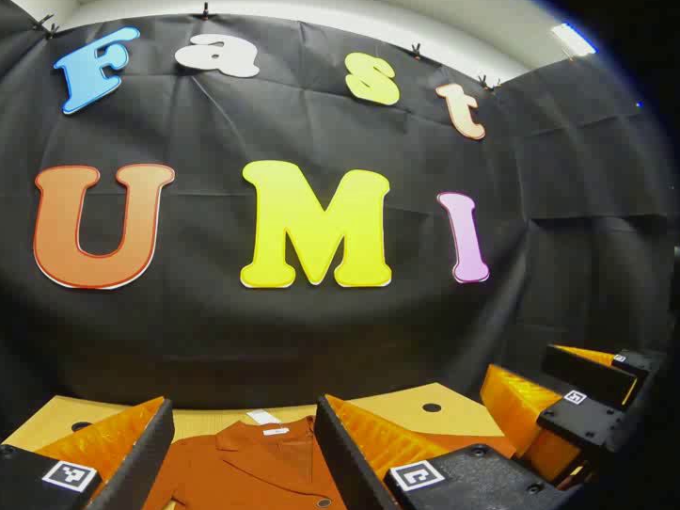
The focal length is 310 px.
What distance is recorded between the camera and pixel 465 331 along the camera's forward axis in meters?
0.787

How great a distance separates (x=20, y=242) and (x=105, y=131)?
0.357 meters

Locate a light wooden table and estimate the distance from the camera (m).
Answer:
[422,404], 0.657 m

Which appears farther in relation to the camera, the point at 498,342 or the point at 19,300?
the point at 498,342

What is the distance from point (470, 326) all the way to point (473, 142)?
0.636 m

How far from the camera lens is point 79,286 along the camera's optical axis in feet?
1.390

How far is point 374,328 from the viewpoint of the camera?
67.0 centimetres

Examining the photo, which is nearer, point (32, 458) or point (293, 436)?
point (32, 458)

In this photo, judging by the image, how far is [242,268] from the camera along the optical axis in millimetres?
560

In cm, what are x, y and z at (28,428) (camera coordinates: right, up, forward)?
(-57.7, -39.5, 24.1)

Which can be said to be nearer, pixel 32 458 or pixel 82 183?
pixel 32 458

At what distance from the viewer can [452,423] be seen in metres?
0.543

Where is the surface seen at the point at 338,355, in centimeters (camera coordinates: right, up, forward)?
(0.5, -25.4, 64.8)

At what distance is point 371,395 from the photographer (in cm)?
70.3

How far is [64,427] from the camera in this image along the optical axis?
0.308 meters

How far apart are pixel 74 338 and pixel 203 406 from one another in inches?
13.44

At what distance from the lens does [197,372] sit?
1.722ft

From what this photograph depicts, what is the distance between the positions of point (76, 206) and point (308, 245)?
511 millimetres
